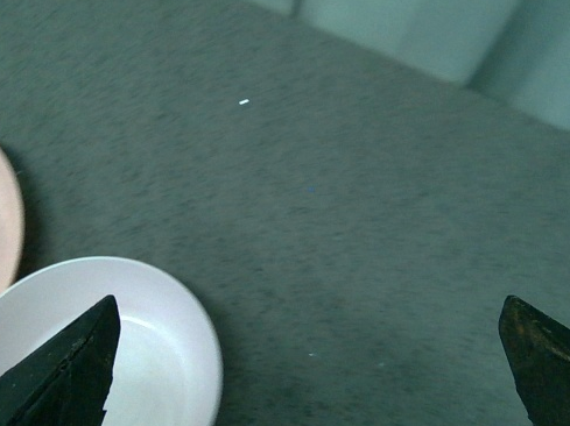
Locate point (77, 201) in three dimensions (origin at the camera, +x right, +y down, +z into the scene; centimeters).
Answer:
(-14.0, -0.7, 30.6)

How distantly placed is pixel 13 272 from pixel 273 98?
225 mm

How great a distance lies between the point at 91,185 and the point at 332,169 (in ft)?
0.565

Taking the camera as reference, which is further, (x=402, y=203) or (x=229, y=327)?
(x=402, y=203)

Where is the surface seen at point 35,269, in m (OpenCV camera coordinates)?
(-0.155, 0.035, 0.281)

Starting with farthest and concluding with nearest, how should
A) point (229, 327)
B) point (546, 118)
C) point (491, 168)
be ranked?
point (546, 118)
point (491, 168)
point (229, 327)

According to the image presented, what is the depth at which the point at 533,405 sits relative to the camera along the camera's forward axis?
0.092m

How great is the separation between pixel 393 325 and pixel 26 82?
0.326 meters

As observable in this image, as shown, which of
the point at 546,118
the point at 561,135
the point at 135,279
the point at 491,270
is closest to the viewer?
the point at 135,279

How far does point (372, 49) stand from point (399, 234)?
184 mm

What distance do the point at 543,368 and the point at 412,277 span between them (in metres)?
0.224

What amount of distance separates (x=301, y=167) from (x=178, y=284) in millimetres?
138

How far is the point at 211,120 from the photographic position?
0.354 m

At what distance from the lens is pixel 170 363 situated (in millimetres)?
253

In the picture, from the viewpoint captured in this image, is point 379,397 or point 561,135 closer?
point 379,397

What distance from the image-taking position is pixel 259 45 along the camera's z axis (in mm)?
400

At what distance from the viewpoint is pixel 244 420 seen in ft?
0.832

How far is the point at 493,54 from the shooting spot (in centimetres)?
40.3

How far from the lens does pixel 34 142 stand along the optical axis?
1.065 feet

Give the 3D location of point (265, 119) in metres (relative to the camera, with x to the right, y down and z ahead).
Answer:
(-0.016, -0.073, 0.361)

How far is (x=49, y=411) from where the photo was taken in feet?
0.237

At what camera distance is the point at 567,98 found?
399mm
